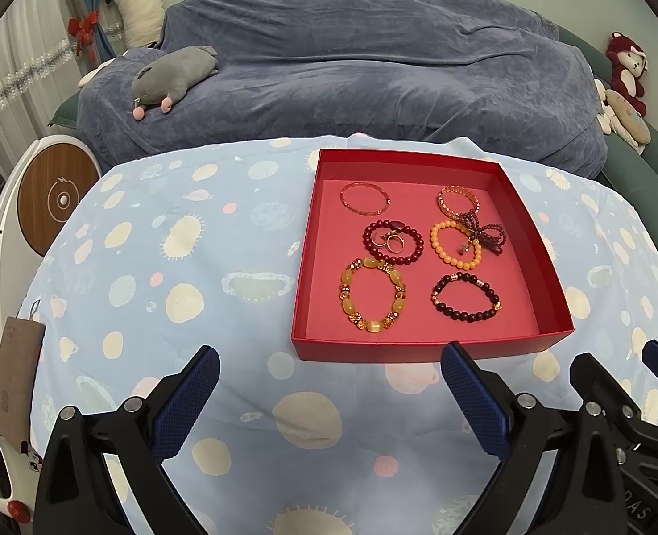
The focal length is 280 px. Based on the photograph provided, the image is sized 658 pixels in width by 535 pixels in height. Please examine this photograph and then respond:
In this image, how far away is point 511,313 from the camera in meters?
0.229

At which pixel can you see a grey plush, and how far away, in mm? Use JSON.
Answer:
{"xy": [171, 76], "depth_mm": 688}

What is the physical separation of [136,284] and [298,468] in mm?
263

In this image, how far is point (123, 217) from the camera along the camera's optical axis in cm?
34.1

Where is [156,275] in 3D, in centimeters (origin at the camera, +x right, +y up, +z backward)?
(-19.9, -1.0, -27.2)

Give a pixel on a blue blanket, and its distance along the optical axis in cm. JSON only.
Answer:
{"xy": [350, 64], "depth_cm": 81.3}

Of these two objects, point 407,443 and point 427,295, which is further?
point 427,295

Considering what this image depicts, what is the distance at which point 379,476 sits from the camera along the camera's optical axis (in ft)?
0.525

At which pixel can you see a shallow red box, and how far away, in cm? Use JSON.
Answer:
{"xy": [430, 349], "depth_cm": 17.9}

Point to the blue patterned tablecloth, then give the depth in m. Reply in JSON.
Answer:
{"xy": [171, 288], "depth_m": 0.262}

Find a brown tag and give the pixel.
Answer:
[15, 377]

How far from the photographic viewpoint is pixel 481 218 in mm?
302

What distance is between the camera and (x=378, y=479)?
0.519ft

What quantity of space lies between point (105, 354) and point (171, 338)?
0.096m

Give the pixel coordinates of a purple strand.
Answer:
(484, 232)

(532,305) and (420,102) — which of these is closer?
(532,305)

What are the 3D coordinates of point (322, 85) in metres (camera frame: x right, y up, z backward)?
(-0.019, 0.564, -0.721)

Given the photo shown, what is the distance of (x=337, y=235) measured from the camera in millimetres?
293

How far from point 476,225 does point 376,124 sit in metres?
0.607

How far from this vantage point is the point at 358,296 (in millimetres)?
250

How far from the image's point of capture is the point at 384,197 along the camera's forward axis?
1.074ft

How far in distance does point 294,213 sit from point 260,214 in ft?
0.136

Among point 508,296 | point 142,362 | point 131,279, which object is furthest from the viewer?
point 131,279
